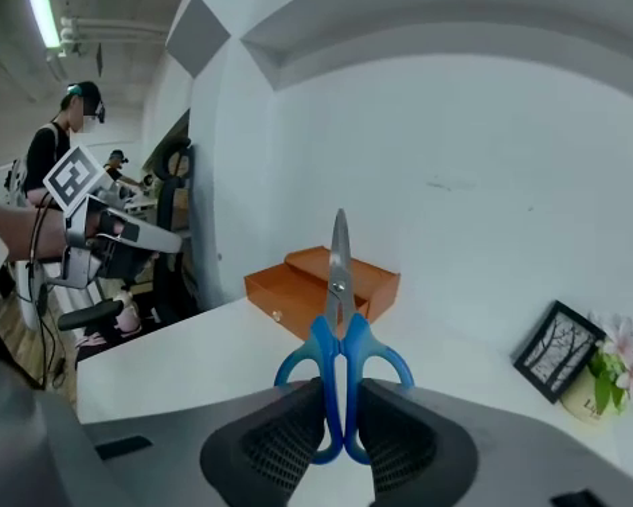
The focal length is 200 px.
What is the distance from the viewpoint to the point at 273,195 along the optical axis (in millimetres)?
780

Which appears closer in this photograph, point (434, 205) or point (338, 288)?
point (338, 288)

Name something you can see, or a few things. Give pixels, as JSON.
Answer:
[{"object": "scissors", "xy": [338, 315]}]

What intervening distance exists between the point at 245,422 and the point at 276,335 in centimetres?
33.8

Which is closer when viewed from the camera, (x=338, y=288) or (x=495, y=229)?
(x=338, y=288)

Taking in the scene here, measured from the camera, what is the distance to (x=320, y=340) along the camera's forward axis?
0.108m

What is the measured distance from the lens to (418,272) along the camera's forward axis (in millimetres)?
445

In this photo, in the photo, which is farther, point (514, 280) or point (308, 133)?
point (308, 133)

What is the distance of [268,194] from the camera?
80.1 centimetres

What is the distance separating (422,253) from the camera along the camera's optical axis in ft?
1.422

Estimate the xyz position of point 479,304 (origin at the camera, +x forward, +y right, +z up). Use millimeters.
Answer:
(352, 353, -105)

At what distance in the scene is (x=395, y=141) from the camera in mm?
436

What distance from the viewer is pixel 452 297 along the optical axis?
394mm

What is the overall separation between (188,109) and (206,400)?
5.060 feet

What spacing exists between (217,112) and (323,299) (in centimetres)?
69.9

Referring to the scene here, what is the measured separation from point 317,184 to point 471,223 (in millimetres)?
438

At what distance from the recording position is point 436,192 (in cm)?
39.4

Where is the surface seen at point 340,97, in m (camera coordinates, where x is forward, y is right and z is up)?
(0.512, 0.059, 0.448)
